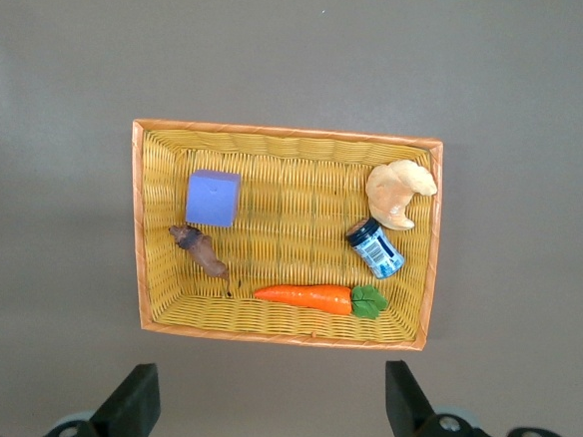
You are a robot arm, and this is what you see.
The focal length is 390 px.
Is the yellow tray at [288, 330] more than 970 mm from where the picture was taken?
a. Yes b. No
b.
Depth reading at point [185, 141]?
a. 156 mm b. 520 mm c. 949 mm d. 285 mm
b.
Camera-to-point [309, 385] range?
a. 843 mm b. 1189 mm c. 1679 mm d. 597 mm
d.
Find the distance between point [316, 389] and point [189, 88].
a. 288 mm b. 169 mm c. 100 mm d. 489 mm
d.
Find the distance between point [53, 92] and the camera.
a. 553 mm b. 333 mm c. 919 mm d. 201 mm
a.
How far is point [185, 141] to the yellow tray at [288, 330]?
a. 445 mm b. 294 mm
b.
